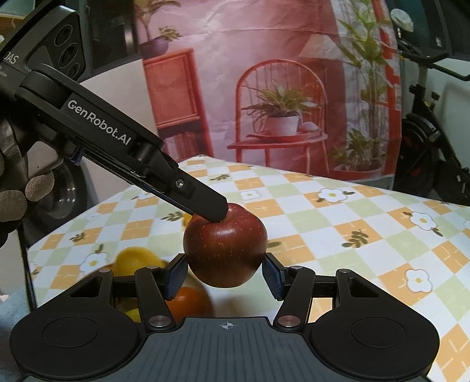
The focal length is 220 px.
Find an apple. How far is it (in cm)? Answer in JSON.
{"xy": [224, 252], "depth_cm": 11.8}
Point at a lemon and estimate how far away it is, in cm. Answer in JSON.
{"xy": [131, 259], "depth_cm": 20.4}
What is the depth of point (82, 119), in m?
0.07
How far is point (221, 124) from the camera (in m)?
0.85
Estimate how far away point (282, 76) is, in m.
0.76
